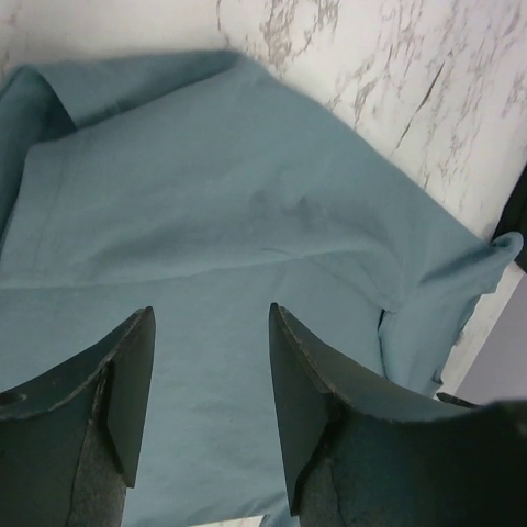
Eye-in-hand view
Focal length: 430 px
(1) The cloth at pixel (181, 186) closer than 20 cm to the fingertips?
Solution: yes
